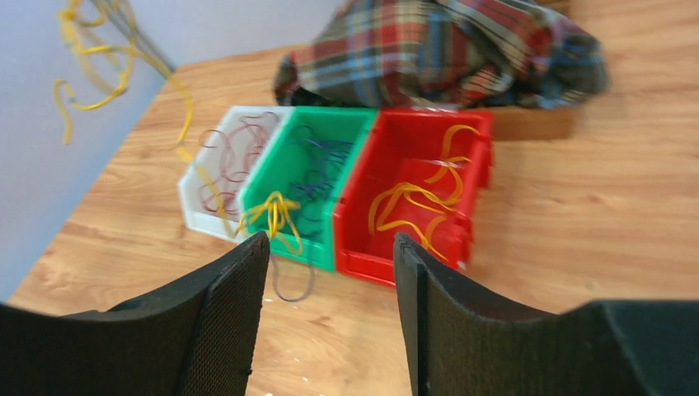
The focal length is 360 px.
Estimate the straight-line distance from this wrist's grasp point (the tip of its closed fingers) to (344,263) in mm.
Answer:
207

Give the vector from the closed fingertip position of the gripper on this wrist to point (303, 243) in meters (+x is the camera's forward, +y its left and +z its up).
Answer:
(0.225, 0.039, -0.031)

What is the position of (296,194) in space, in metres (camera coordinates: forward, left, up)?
(0.465, 0.065, 0.002)

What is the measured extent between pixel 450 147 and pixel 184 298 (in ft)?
1.163

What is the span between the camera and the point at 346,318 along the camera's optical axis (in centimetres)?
36.2

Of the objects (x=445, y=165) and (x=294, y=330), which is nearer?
(x=294, y=330)

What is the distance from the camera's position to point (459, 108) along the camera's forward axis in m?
0.393

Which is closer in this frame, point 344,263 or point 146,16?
point 344,263

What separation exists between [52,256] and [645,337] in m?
0.815

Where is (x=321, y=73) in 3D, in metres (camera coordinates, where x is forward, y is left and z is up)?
(0.385, 0.027, 0.134)

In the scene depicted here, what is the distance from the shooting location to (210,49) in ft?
2.605

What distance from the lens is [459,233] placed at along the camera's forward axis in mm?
284

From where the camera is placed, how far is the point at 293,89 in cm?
49.0

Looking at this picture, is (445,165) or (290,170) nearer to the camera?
(445,165)

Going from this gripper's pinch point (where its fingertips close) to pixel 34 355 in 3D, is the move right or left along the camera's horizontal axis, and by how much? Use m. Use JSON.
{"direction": "left", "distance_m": 0.030}

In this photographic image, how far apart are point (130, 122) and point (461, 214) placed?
79.7 cm

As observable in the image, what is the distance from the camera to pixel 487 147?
32.7 cm

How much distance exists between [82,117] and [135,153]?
0.446 feet

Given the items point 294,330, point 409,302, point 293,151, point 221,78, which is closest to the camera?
point 409,302

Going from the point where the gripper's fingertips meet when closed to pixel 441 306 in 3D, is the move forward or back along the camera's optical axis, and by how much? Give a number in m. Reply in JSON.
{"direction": "back", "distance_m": 0.073}

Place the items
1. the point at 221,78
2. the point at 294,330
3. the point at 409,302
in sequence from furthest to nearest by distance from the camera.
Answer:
1. the point at 221,78
2. the point at 294,330
3. the point at 409,302

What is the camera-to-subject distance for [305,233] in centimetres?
43.4

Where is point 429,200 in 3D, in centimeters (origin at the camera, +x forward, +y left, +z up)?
(39.8, -9.3, -0.5)

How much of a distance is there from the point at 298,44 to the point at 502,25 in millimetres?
481

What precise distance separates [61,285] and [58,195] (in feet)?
0.686

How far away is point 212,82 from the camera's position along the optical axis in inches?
29.70

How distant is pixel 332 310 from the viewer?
1.221ft
